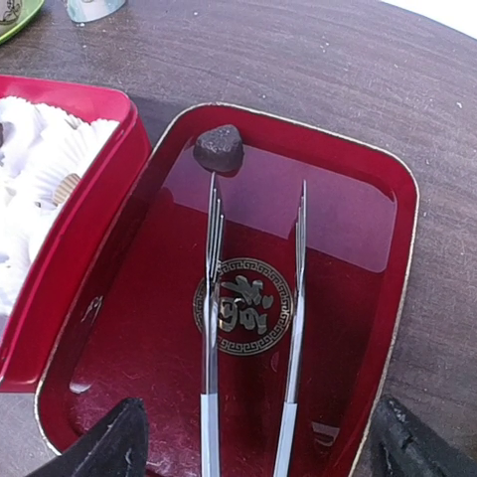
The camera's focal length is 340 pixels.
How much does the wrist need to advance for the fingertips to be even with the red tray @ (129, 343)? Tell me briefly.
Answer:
Roughly 0.074 metres.
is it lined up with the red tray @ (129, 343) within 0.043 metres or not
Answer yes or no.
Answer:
no
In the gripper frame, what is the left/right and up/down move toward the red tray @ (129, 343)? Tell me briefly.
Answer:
Go 0.071 metres to the left and 0.039 metres down.
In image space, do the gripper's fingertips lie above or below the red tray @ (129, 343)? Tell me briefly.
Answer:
The gripper's fingertips appear below the red tray @ (129, 343) in the image.
